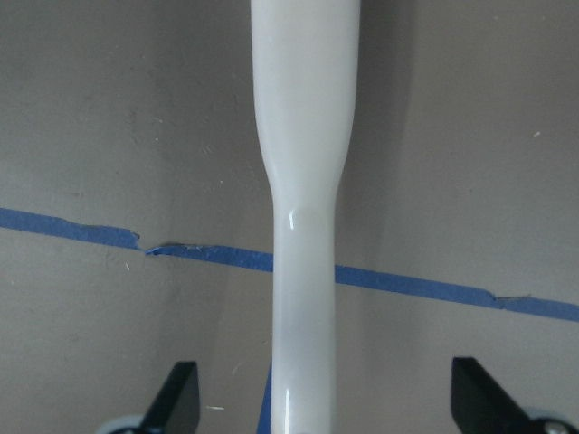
Seen from the camera, of point (8, 120) and point (503, 400) the further one is point (8, 120).
Out of point (522, 70) and point (548, 371), closest to the camera is point (522, 70).
Seen from the camera, point (308, 328) lies at a depth of 15.2 cm.
